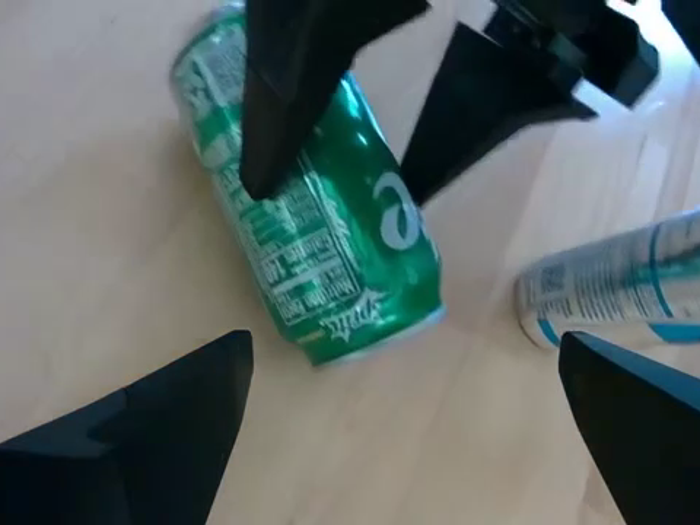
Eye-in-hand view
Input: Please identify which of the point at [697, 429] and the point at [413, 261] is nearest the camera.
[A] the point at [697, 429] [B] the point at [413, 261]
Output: A
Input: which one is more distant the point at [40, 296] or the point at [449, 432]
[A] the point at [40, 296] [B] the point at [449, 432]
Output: B
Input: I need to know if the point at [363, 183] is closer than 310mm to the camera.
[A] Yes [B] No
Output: A
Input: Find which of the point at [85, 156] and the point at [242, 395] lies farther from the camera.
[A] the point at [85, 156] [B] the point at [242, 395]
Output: A
